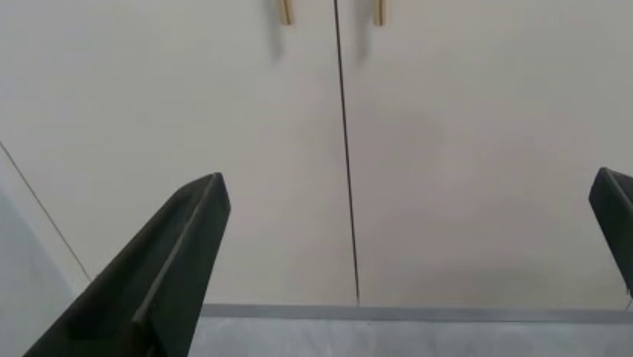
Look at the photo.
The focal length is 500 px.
For my depth test, please say which of the surface at (295, 61) and the surface at (18, 167) is the farther object.
Answer: I'd go with the surface at (18, 167).
what is distance of the surface at (44, 71) to the camera
[cm] A rough figure will do.
Answer: It's roughly 55 cm from the lens.
please estimate depth for the surface at (422, 155)
[cm] A rough figure will do.
Answer: It's about 55 cm away.
For this image, determine the depth of the surface at (76, 50). [cm] A rough figure will do.
Answer: 53 cm or so.
is the surface at (316, 283) behind the surface at (41, 135) depth-wise
(yes/no)
Answer: Yes.
